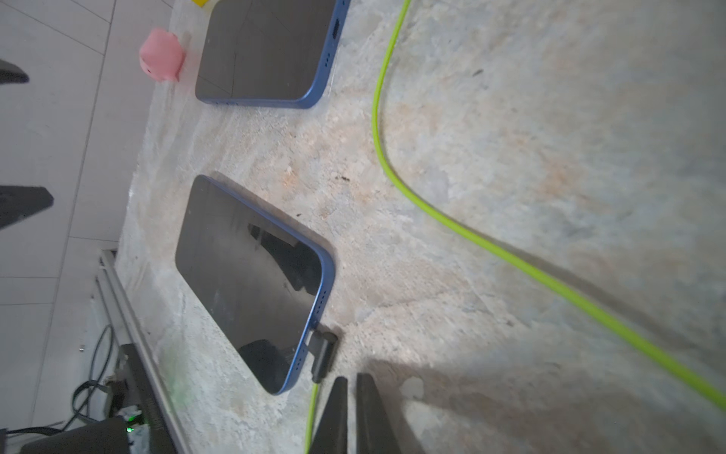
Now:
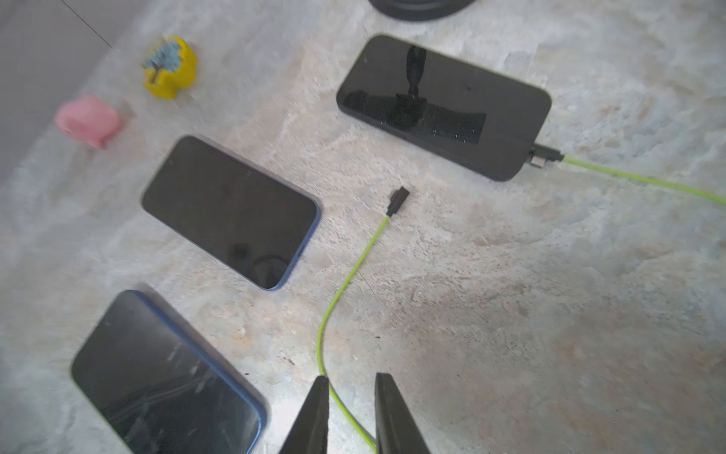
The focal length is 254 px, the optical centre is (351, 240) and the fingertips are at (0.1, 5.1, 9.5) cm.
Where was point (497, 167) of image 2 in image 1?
out of view
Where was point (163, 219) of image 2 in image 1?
[212, 97]
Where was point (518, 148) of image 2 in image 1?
out of view
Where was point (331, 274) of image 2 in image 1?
[381, 36]
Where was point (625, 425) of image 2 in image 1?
out of view
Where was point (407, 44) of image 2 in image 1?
out of view
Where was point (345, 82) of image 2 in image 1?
out of view
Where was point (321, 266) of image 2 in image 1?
[366, 36]
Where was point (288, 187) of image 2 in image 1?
out of view
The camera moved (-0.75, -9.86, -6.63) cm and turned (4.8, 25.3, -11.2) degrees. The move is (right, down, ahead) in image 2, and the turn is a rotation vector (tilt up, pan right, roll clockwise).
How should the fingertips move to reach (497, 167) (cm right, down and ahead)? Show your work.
In image 1: out of view, so can't triangulate
Depth by eye: about 17.5 cm
Right of the camera: about 10.1 cm
Down from the camera: about -4.7 cm
Offset = (right, down, depth) - fingertips = (10.1, -4.7, 17.5) - (0.1, 5.1, 9.5) = (10.0, -9.8, 8.0) cm
Would closing now pinch that exact spot? no
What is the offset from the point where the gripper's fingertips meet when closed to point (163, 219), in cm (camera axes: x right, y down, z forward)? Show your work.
In image 1: (212, 97)
Lens distortion: small
Without the rotation = (212, 97) rotated by (-4.8, -25.3, 11.2) degrees = (70, 26)
Disparity in y = 26 - 219 = -193 px
Pixels from centre = 26 - 240 = -214 px
Depth = (focal length * move down - pixels from centre * move ahead) / disparity = (254 * (-9.86) - (-214) * (-6.63)) / (-193) = (-2504.44 - 1418.82) / (-193) = -3923.26 / (-193) = 20.3 cm
Right of the camera = (x - centre x) * depth / focal length = (163 - 351) * 20.3 / 254 = -15.0 cm
Down from the camera = (y - centre y) * depth / focal length = (219 - 240) * 20.3 / 254 = -1.7 cm
Offset = (right, down, depth) - fingertips = (-15.0, -1.7, 20.3) - (0.1, 5.1, 9.5) = (-15.1, -6.8, 10.8) cm
Would closing now pinch that exact spot? no
